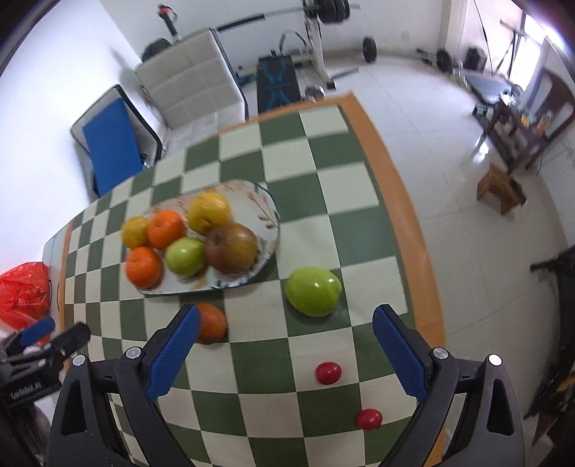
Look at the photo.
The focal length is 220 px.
> If a waterline drawn on the image rose steadily from its bottom edge, which of the green fruit at <312, 289> or the dark red apple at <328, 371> would it reach first?
[A] the green fruit
[B] the dark red apple
[B]
> Suppose a life-size photo of the green fruit at <312, 289> is scaled to the real-world size of the dark red apple. Does it get enlarged?
[A] yes
[B] no
[B]
